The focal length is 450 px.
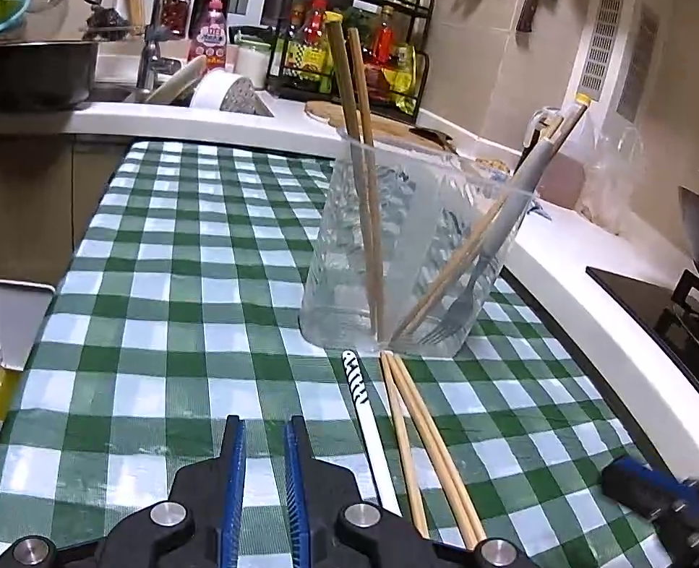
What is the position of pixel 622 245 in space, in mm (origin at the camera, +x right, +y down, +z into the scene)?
(571, -88, 796)

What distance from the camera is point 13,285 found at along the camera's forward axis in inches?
26.21

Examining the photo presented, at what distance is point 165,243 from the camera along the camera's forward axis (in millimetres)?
393

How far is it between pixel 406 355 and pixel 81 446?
24.5cm

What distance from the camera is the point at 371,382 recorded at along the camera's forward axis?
1.013 feet

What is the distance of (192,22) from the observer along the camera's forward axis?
1.022m

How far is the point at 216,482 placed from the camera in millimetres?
85

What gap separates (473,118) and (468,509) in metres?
0.931

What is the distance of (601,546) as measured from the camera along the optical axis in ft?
0.751

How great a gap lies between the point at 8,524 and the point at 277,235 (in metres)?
0.378

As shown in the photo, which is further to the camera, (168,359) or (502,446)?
(502,446)

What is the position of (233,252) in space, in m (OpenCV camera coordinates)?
(-0.110, -0.031, 0.412)

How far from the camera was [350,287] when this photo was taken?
12.19 inches

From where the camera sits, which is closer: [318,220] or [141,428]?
[141,428]

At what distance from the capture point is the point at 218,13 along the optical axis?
98.9 cm

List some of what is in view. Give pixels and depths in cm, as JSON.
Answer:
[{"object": "white spoon", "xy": [367, 425], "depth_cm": 26.6}, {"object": "green checked tablecloth", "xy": [150, 353], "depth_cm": 26.8}]

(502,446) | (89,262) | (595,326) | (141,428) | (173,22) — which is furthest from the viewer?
(173,22)
